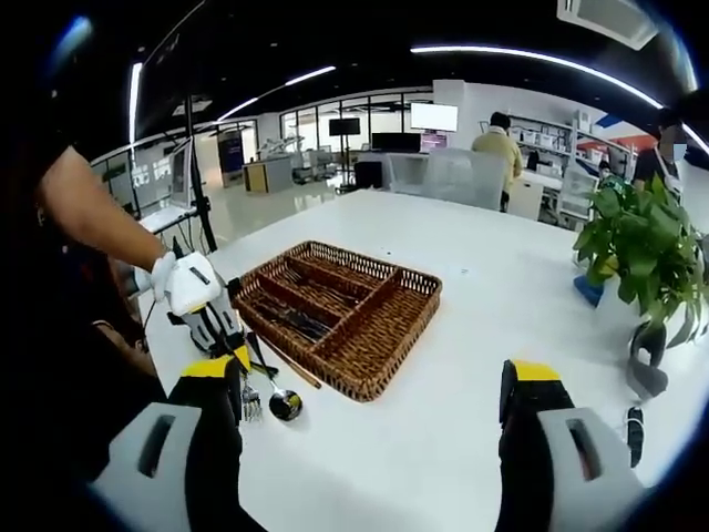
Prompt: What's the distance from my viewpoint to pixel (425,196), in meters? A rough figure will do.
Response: 1.26m

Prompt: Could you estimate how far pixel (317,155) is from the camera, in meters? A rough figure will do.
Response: 5.57m

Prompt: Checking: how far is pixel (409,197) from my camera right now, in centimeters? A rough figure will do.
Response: 111cm

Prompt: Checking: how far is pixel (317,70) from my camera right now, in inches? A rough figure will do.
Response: 138in

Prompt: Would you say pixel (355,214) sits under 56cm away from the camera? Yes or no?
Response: no

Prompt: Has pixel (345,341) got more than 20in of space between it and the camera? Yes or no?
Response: no

